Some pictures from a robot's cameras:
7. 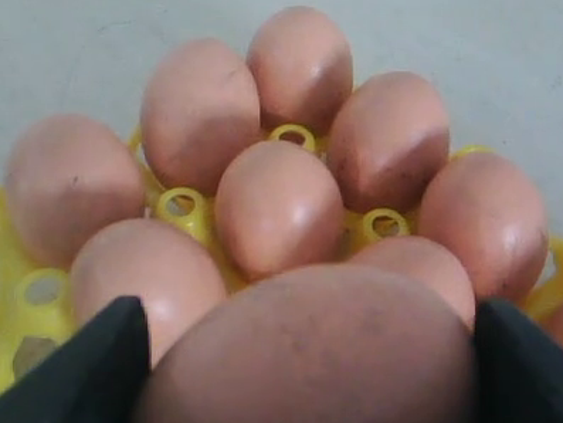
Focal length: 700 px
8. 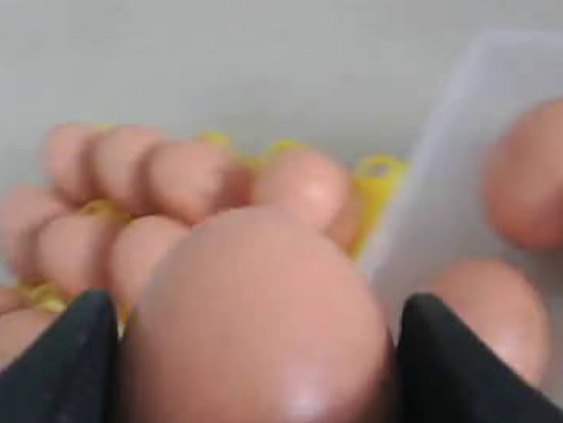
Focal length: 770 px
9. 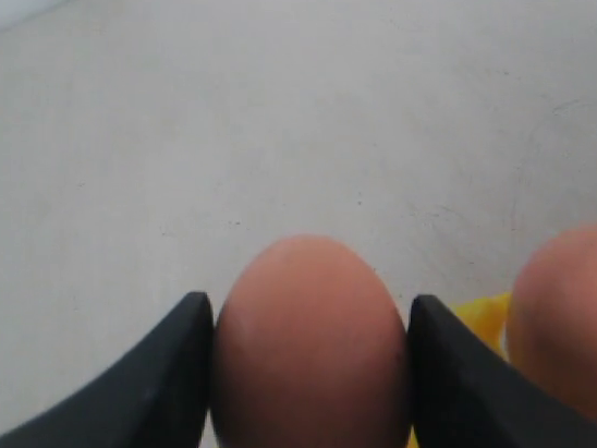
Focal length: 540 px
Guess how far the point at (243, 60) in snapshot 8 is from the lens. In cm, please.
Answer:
46.0
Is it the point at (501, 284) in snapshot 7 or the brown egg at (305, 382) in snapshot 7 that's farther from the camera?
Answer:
point at (501, 284) in snapshot 7
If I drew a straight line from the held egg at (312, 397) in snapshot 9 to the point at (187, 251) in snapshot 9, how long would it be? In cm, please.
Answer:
17.0
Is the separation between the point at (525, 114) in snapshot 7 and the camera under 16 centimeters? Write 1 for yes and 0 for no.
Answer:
0
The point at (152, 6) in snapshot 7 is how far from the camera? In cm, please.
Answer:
35.9
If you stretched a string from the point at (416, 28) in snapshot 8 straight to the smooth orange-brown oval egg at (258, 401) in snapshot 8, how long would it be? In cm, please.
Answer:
32.9
